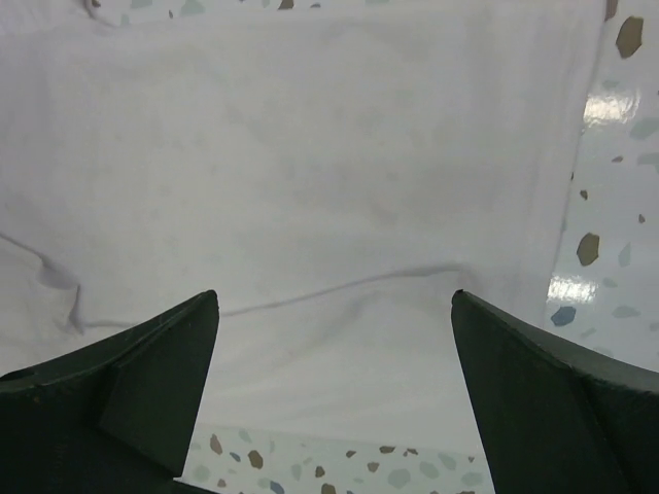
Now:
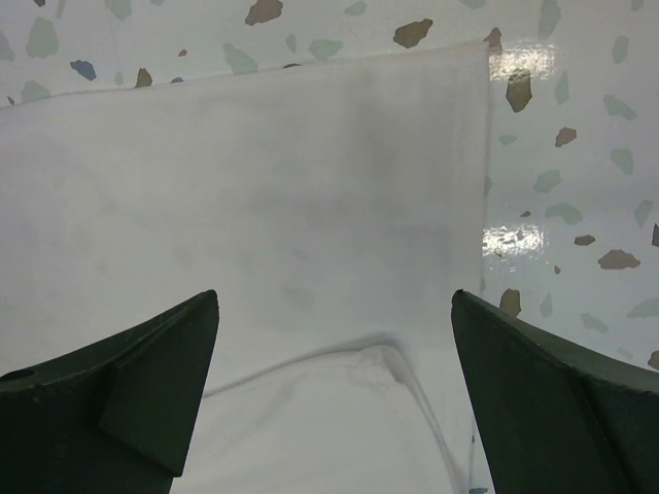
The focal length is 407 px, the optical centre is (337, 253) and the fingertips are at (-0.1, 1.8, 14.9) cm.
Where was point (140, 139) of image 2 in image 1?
[273, 55]
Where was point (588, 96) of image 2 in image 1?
out of view
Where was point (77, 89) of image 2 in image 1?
[229, 7]
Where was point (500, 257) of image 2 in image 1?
[586, 199]
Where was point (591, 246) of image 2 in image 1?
out of view
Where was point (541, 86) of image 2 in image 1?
[651, 36]
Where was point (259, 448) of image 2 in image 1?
[318, 364]
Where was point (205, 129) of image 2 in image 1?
[332, 50]
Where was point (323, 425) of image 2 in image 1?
[382, 349]
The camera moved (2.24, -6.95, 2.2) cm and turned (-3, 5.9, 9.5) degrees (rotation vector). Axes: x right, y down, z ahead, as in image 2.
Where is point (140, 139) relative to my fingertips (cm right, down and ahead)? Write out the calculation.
Same point in image 1: (273, 55)
Lens distortion: small
With the camera's turn undone = (273, 55) rotated by (3, -5.9, -9.5) degrees = (191, 40)
Shift in y = 40 - 139 = -99 px
Pixels from centre = 40 - 253 = -213 px
Depth = (focal length * move down - pixels from centre * move ahead) / shift = (407 * (-6.95) - (-213) * 2.2) / (-99) = (-2828.65 - (-468.6)) / (-99) = -2360.05 / (-99) = 23.8 cm
Right of the camera ~ -11.7 cm
Down from the camera ~ -6.8 cm
Offset = (right, down, depth) - fingertips = (-11.7, -6.8, 23.8) - (-0.1, 1.8, 14.9) = (-11.6, -8.6, 8.9) cm
Between the fingers? no
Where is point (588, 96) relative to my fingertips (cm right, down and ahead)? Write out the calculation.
Same point in image 1: out of view, so can't triangulate
Estimated depth ~ 19.8 cm
Right of the camera ~ 12.4 cm
Down from the camera ~ -7.8 cm
Offset = (right, down, depth) - fingertips = (12.4, -7.8, 19.8) - (-0.1, 1.8, 14.9) = (12.5, -9.6, 4.9) cm
Between the fingers? no
